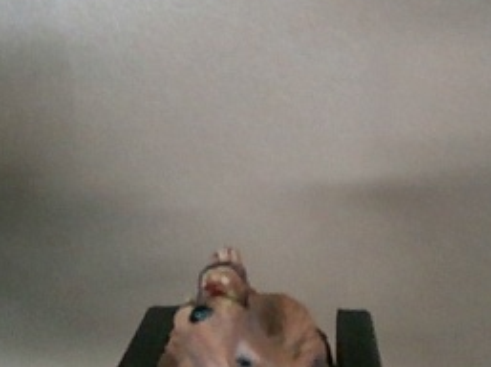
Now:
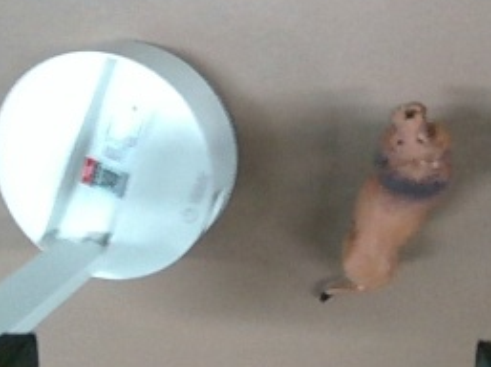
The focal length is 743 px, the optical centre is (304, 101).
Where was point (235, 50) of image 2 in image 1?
out of view
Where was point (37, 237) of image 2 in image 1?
out of view
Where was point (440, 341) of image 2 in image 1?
out of view
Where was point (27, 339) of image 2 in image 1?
on the gripper
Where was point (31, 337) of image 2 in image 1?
on the gripper
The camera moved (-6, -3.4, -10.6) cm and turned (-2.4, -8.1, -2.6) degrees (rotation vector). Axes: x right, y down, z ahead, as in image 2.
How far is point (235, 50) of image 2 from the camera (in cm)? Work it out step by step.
Same point in image 1: out of view, so can't triangulate
Estimated depth ≈ 37.4 cm
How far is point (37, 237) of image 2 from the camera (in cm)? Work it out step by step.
Same point in image 1: out of view, so can't triangulate
Estimated depth ≈ 38.6 cm
